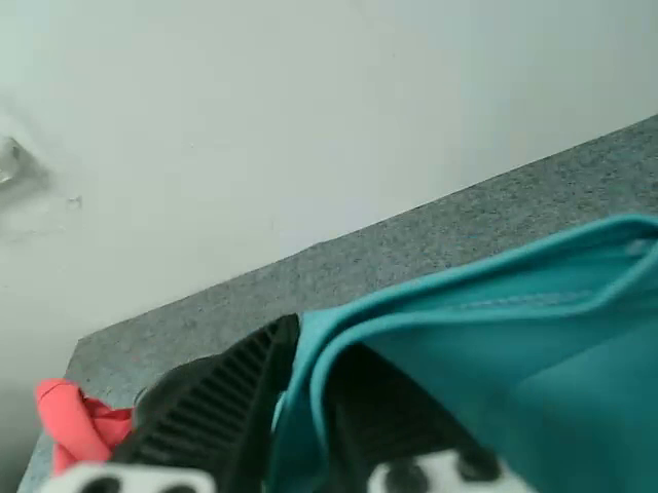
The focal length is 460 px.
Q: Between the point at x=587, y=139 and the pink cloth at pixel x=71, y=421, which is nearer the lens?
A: The pink cloth at pixel x=71, y=421 is nearer the lens.
